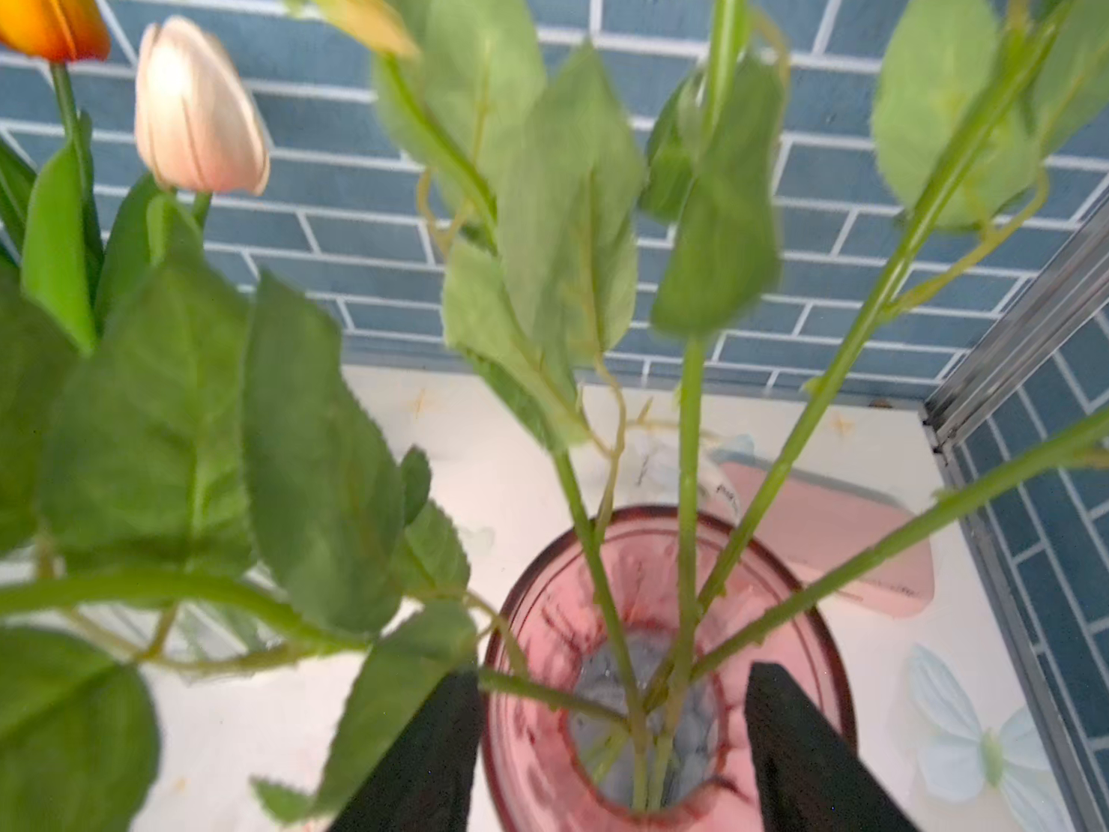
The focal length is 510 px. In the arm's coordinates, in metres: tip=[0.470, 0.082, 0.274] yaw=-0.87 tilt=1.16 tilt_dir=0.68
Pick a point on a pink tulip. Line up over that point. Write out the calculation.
Pink tulip: at (200, 124)
Going straight down, the gripper lands at: (576, 797)
Offset right in the image ≈ -0.130 m
Offset up in the image ≈ 0.139 m
Image right, in the arm's axes = (cos(yaw), sin(yaw)) = (cos(-0.87), sin(-0.87)) = (0.645, -0.764)
Image up, in the arm's axes = (-sin(yaw), cos(yaw)) = (0.764, 0.645)
Move = offset right × image right + offset up × image up = -0.130 × (0.645, -0.764) + 0.139 × (0.764, 0.645) = (0.022, 0.189) m
Target = tip + move = (0.470, 0.082) + (0.022, 0.189) = (0.492, 0.271) m
Length of the move = √(0.022² + 0.189²) = 0.190 m
Lined up before moving (within 0.02 m)? 0.190 ≥ 0.02, so no
